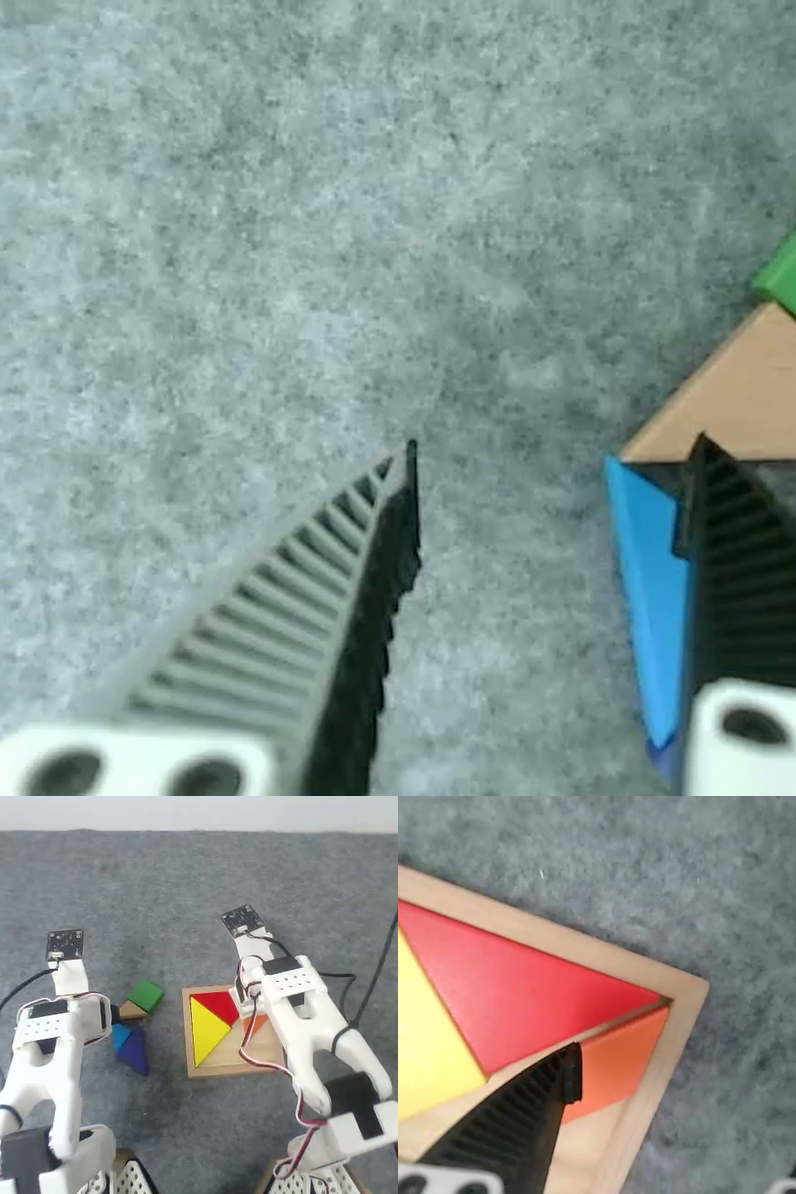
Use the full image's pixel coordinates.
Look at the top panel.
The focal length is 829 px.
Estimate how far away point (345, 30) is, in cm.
13.4
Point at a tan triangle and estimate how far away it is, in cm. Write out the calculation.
Position in the image: (770, 398)
Opposite edges: (770, 303), (773, 459)
Apparent span = √((773 - 770)² + (459 - 303)²) = 156 px
Real span ≈ 2.4 cm
Distance = focal length × real span / apparent span = 829 × 2.4 / 156 = 12.8 cm
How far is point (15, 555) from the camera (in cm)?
14.1
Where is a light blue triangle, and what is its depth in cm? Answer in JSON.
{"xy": [645, 595], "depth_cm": 13.2}
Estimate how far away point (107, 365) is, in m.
0.14
